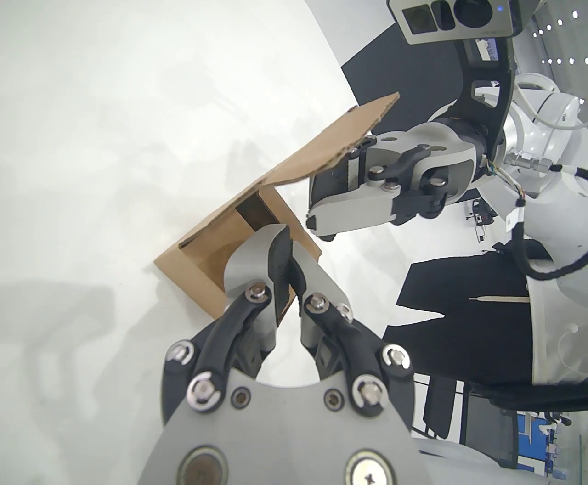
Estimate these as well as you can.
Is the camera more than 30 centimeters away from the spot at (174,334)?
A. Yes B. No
B. No
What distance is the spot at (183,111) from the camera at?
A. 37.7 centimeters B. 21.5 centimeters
B. 21.5 centimeters
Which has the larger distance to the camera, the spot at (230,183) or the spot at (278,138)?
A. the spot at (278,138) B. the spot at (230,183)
A. the spot at (278,138)
